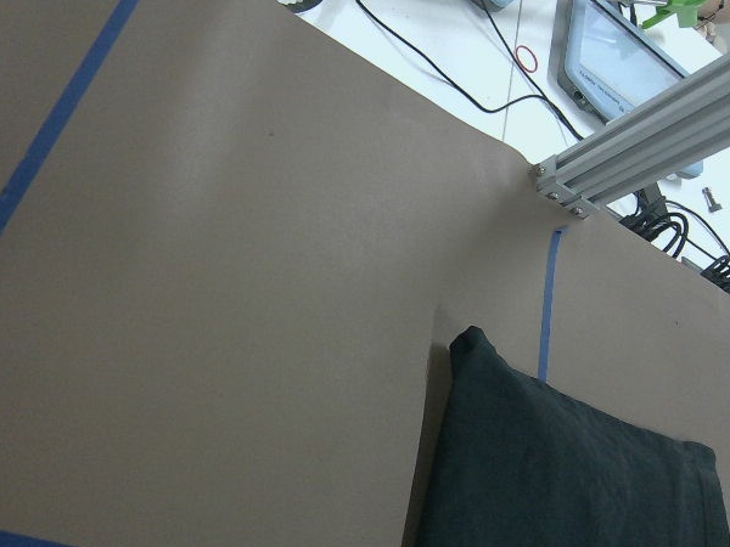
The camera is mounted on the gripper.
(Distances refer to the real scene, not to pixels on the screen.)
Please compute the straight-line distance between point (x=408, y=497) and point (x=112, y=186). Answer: about 27.3 centimeters
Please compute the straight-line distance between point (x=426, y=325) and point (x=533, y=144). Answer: about 41.6 centimeters
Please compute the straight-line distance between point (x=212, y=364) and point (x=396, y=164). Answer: about 22.3 centimeters
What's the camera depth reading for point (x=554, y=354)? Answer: about 48.6 centimeters
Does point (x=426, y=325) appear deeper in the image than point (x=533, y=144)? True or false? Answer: false
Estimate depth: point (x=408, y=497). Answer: about 37.5 centimeters
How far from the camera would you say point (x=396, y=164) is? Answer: about 46.3 centimeters
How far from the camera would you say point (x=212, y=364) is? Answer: about 33.6 centimeters
